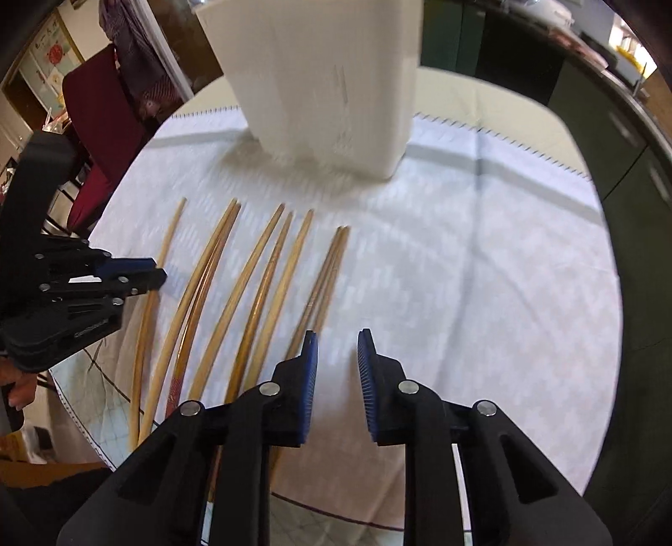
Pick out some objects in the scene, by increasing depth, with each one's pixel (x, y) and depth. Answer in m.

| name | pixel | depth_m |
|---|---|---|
| wooden chopstick | [260, 352] | 0.154 |
| wooden chopstick | [298, 334] | 0.156 |
| wooden chopstick | [325, 302] | 0.161 |

